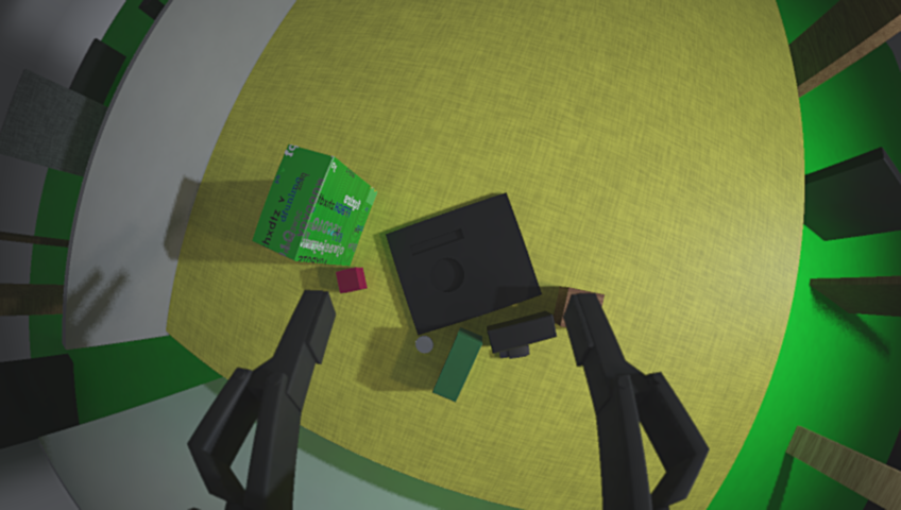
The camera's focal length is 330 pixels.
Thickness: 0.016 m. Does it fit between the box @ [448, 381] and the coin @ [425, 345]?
yes
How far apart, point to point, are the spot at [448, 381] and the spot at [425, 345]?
0.069 m
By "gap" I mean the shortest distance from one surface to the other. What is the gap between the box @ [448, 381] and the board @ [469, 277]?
0.007 m
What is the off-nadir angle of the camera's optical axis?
6°
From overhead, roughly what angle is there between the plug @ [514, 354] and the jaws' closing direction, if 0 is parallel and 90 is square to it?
9°
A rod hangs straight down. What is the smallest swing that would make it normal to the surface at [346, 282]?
0°
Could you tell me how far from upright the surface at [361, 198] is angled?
0°
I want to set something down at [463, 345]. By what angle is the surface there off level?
0°
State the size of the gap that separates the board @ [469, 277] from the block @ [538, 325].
0.016 m
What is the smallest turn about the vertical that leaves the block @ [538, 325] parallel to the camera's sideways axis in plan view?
14°
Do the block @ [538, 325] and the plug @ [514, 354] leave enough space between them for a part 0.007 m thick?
no
